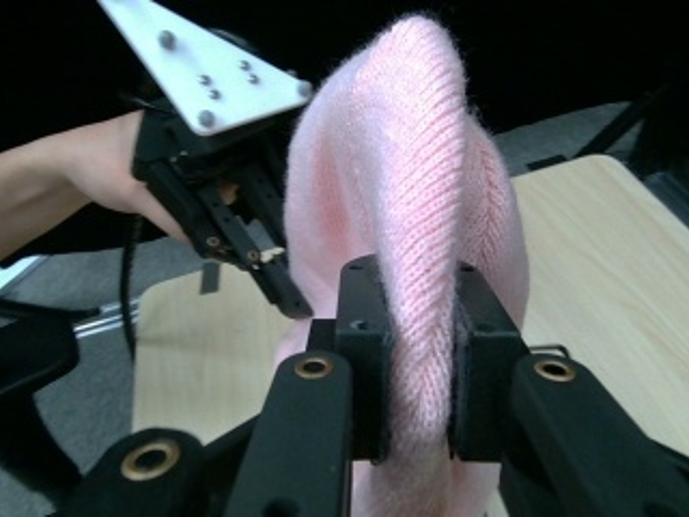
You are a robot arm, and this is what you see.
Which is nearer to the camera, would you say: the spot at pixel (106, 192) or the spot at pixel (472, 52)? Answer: The spot at pixel (106, 192)
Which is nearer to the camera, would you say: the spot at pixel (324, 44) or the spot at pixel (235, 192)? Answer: The spot at pixel (235, 192)
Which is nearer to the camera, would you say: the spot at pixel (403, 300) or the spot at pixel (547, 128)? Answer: The spot at pixel (403, 300)
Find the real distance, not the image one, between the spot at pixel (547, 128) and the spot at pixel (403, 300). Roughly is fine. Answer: 1769mm
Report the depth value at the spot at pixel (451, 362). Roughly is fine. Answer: 81mm
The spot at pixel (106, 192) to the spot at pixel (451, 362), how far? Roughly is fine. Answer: 251mm
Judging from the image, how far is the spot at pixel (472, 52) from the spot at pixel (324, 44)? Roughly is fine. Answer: 389mm
